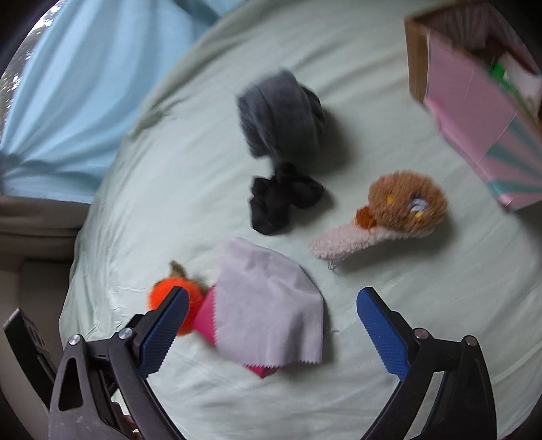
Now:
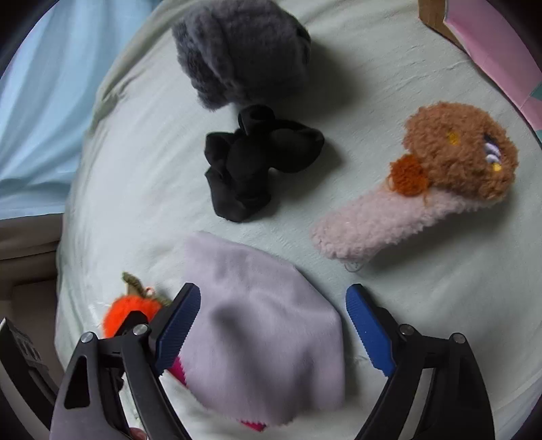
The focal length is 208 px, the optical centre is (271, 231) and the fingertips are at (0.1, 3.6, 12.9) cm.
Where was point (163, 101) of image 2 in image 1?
[212, 134]
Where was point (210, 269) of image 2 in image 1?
[243, 263]
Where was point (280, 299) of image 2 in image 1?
[287, 283]
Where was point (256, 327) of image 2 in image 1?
[270, 299]
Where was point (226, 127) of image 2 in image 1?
[265, 173]
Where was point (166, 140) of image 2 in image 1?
[215, 168]
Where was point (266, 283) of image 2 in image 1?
[280, 273]
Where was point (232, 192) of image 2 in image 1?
[265, 215]
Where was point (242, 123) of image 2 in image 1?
[276, 173]
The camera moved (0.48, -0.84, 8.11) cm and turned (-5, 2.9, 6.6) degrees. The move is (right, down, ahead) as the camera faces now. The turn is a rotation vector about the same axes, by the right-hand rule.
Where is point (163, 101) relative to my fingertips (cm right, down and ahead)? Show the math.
Match in image 1: (212, 134)
Lens distortion: too large to triangulate
Depth ≈ 18.3 cm
Right of the camera ≈ -12.6 cm
Down from the camera ≈ -15.2 cm
From the fingertips = (right, down, depth) − fingertips = (-12.6, -15.2, 18.3) − (0.1, 3.6, 12.9) = (-12.7, -18.8, 5.4) cm
Between the fingers? no
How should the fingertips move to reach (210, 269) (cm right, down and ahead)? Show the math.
Match in image 1: (243, 263)
Lens distortion: too large to triangulate
Depth ≈ 14.9 cm
Right of the camera ≈ -4.5 cm
Down from the camera ≈ 2.8 cm
From the fingertips = (right, down, depth) − fingertips = (-4.5, 2.8, 14.9) − (0.1, 3.6, 12.9) = (-4.6, -0.8, 2.0) cm
Between the fingers? no
